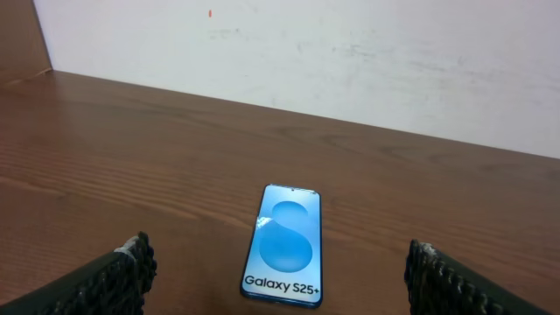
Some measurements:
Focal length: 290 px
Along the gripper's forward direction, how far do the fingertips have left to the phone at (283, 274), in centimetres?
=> 12.1 cm
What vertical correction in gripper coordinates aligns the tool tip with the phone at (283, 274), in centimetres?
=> 14.4 cm down
